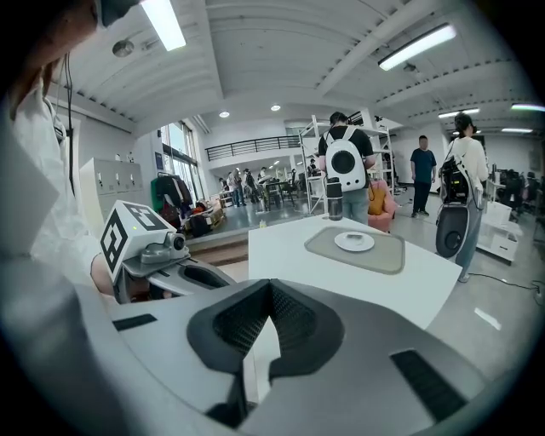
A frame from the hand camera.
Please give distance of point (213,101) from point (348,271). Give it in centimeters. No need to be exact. 294cm
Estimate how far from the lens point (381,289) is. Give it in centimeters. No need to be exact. 24cm
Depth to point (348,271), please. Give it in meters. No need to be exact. 0.33m
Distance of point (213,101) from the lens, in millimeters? 1745mm
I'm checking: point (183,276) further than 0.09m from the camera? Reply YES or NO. YES
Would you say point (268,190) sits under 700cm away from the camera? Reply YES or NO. YES
